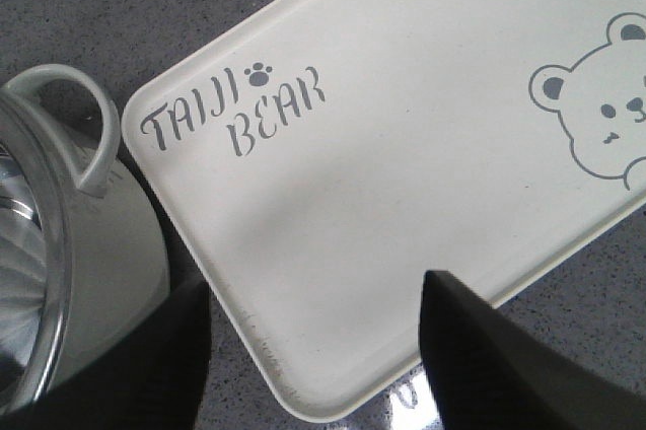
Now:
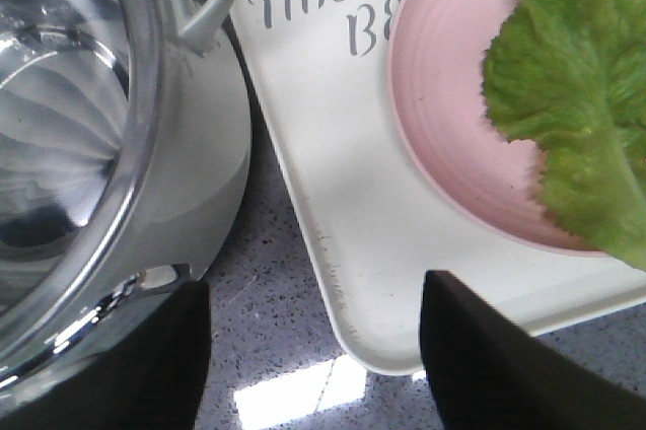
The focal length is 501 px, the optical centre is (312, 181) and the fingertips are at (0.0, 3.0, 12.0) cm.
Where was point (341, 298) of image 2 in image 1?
[277, 366]
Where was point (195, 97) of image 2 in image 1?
[101, 231]
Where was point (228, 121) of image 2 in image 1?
[138, 240]
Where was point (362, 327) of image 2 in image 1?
[300, 386]
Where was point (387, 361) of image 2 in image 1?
[328, 410]
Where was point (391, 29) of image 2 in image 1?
[265, 129]
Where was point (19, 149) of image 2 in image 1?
out of view
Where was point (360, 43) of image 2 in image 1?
[242, 145]
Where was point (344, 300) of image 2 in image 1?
[280, 367]
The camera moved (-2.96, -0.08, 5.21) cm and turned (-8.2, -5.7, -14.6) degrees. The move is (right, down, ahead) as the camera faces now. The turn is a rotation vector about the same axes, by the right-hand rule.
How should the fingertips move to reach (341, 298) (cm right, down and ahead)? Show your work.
Same point in image 1: (277, 366)
Lens distortion: small
With the camera's turn undone = (277, 366) rotated by (8.2, 5.7, 14.6) degrees = (292, 280)
Parallax in x = 292 - 341 = -49 px
Pixels from centre = 292 - 312 = -20 px
Depth = (focal length * move right - pixels from centre * move ahead) / parallax = (501 * (-2.96) - (-20) * 5.21) / (-49) = (-1482.96 - (-104.2)) / (-49) = -1378.76 / (-49) = 28.1 cm
Right of the camera = (x - centre x) * depth / focal length = (341 - 312) * 28.1 / 501 = 1.6 cm
Down from the camera = (y - centre y) * depth / focal length = (298 - 181) * 28.1 / 501 = 6.6 cm
Offset = (right, down, depth) - fingertips = (1.6, 6.6, 28.1) - (0.0, 3.0, 12.0) = (1.6, 3.6, 16.1) cm
Is that point where the fingertips would close? no
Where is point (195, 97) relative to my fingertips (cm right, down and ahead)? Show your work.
Same point in image 1: (101, 231)
Lens distortion: small
With the camera's turn undone = (101, 231) rotated by (8.2, 5.7, 14.6) degrees = (160, 113)
Parallax in x = 160 - 195 = -35 px
Pixels from centre = 160 - 312 = -152 px
Depth = (focal length * move right - pixels from centre * move ahead) / parallax = (501 * (-2.96) - (-152) * 5.21) / (-35) = (-1482.96 - (-791.92)) / (-35) = -691.04 / (-35) = 19.7 cm
Right of the camera = (x - centre x) * depth / focal length = (195 - 312) * 19.7 / 501 = -4.6 cm
Down from the camera = (y - centre y) * depth / focal length = (97 - 181) * 19.7 / 501 = -3.3 cm
Offset = (right, down, depth) - fingertips = (-4.6, -3.3, 19.7) - (0.0, 3.0, 12.0) = (-4.6, -6.3, 7.7) cm
Is that point where the fingertips would close? no
